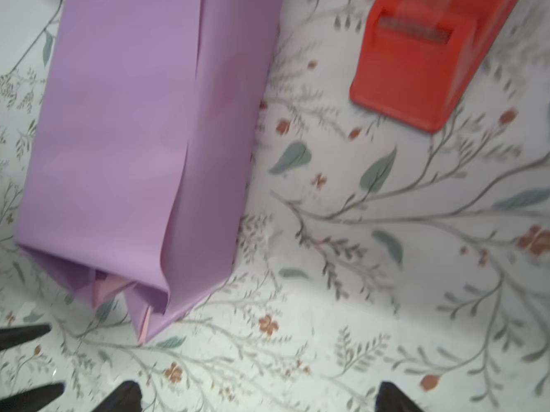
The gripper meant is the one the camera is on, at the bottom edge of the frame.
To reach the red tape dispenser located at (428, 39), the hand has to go right.
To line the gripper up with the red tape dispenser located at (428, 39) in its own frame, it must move 108 mm up.
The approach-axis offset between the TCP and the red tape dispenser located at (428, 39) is 84 mm.
